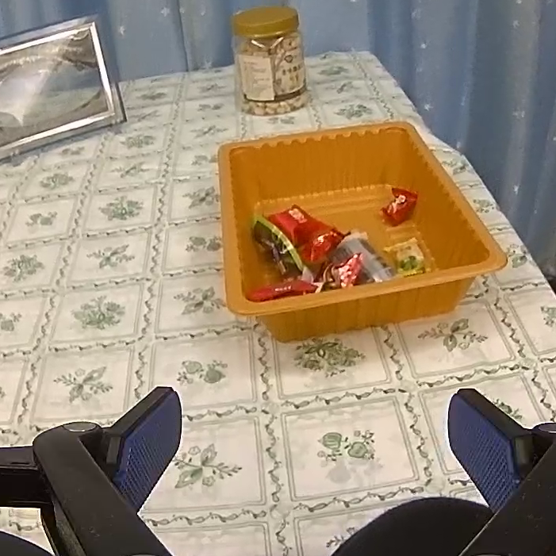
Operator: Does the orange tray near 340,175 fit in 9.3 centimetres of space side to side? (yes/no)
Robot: No
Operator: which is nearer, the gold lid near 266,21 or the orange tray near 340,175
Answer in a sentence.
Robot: Pretty sure it's the orange tray.
